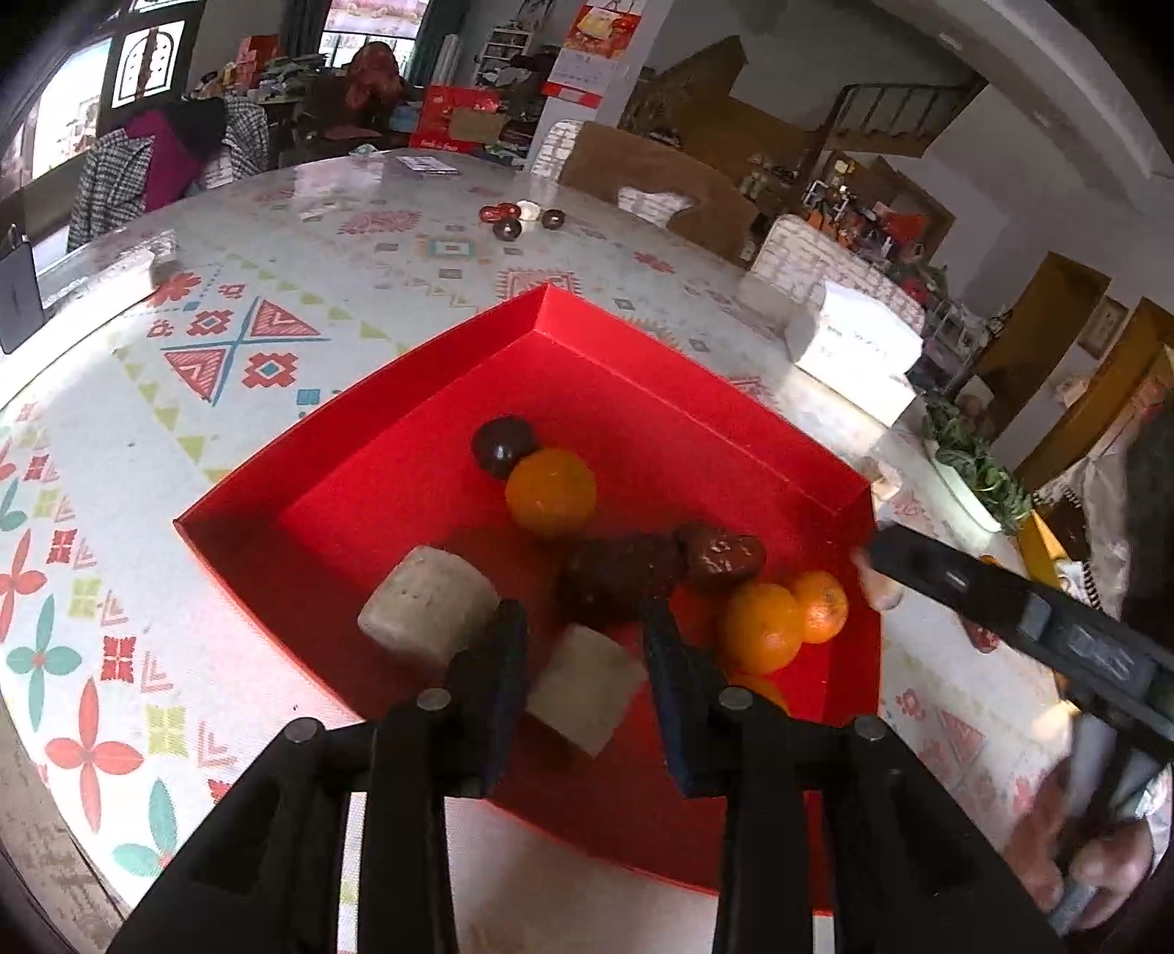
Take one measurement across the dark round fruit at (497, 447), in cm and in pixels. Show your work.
Real size ≈ 2.5 cm
Endpoints: (478, 465), (526, 421)
Apparent size = √((526 - 478)² + (465 - 421)²) = 65 px
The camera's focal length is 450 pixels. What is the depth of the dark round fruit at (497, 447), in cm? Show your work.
Depth = focal length × real size / apparent size = 450 × 2.5 / 65 = 17.3 cm
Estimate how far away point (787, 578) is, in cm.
20.0
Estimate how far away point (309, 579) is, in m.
0.13
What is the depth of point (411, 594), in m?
0.11
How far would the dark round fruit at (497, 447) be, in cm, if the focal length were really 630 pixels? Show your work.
Depth = focal length × real size / apparent size = 630 × 2.5 / 65 = 24.2 cm
